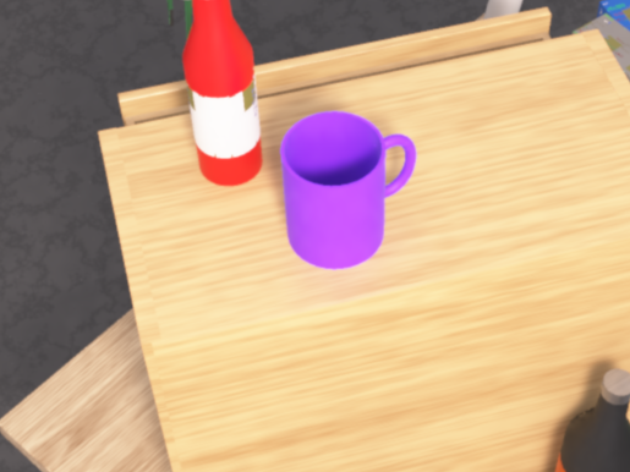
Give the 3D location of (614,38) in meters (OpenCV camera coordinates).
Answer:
(0.383, -0.252, 1.618)

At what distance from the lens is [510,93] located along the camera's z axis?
123.0 centimetres

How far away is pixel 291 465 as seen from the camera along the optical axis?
1.28m

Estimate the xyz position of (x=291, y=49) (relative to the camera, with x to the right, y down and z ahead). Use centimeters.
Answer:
(-5.4, -43.2, 292.6)

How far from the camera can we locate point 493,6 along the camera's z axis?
5.306 feet

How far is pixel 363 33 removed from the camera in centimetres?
295.2

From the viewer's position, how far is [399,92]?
1.24m

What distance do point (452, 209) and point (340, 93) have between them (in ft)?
0.59

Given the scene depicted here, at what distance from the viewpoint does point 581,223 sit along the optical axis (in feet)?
3.70

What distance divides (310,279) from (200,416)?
0.578ft

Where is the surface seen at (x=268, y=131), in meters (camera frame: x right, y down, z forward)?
(-0.045, -0.100, 1.209)

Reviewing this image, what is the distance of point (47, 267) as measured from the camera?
2551 mm

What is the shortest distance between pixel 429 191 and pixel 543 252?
12.0 centimetres

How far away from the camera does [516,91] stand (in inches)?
48.50

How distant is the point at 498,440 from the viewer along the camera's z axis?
53.12 inches

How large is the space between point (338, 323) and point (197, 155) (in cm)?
20.9
